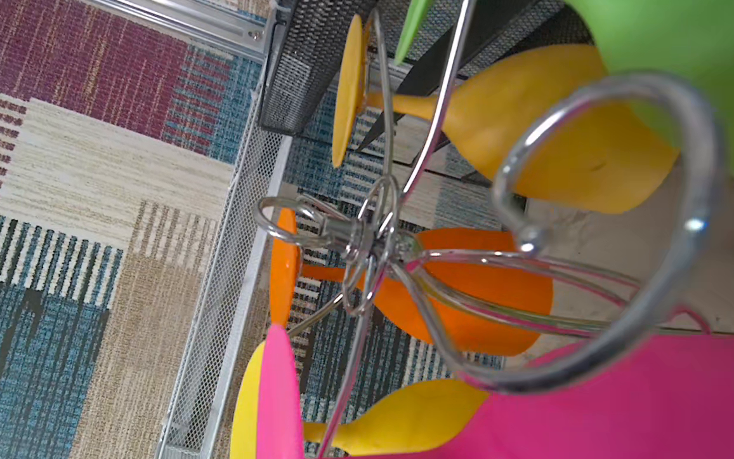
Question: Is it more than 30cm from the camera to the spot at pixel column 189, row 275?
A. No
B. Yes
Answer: B

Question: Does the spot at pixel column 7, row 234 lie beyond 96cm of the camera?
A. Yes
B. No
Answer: B

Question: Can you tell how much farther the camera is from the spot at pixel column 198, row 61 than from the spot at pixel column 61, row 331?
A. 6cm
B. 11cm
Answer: B

